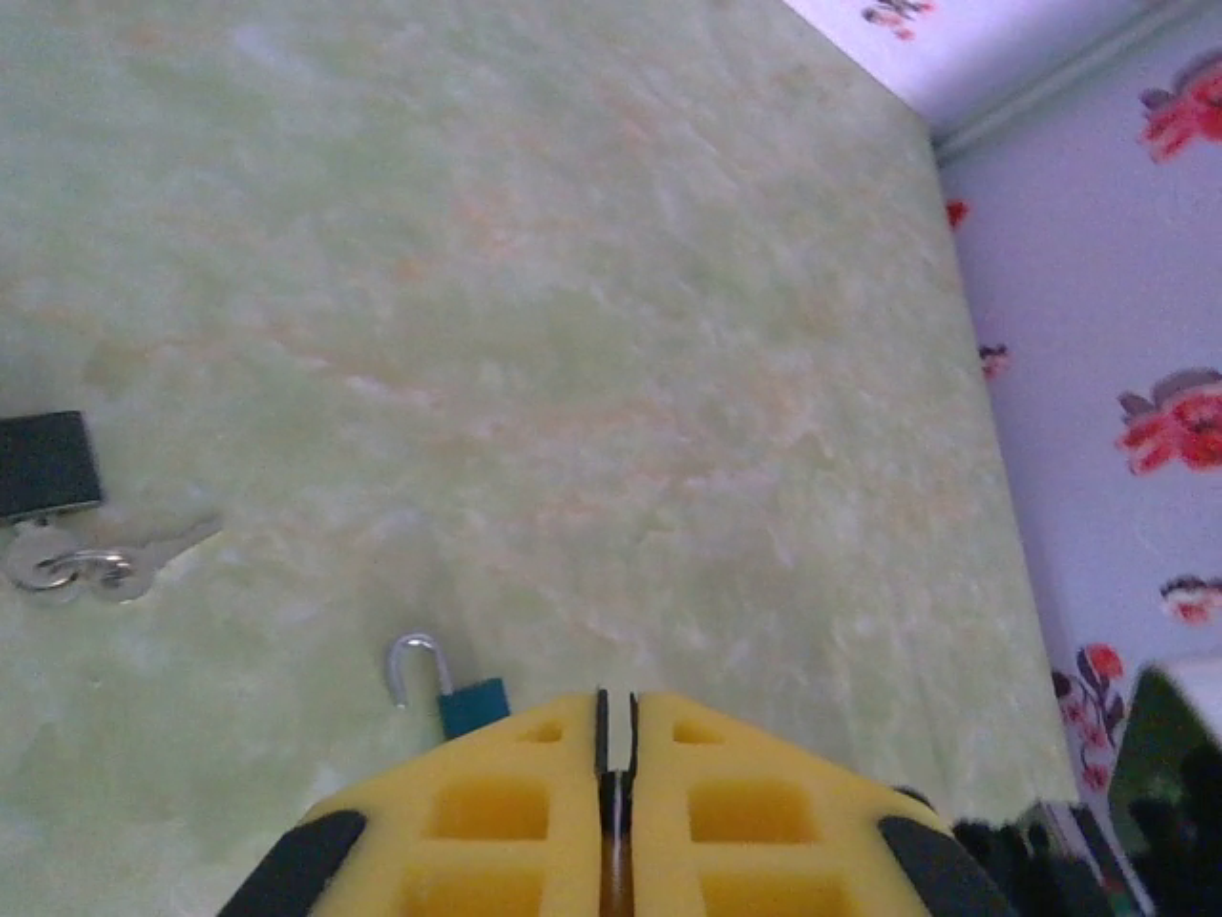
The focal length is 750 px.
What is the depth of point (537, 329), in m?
0.355
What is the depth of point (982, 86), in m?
0.740
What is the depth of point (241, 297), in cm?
27.0
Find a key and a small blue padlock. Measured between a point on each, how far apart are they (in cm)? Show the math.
Key: at (31, 568), depth ≈ 20.5 cm
Small blue padlock: at (478, 705), depth ≈ 27.1 cm
Difference in the image plane ≈ 12.6 cm
Depth difference = 27.1 - 20.5 = 6.6 cm
Total distance = sqrt(difference in the image plane^2 + depth difference^2) = sqrt(12.6^2 + 6.6^2) = 14.2 cm
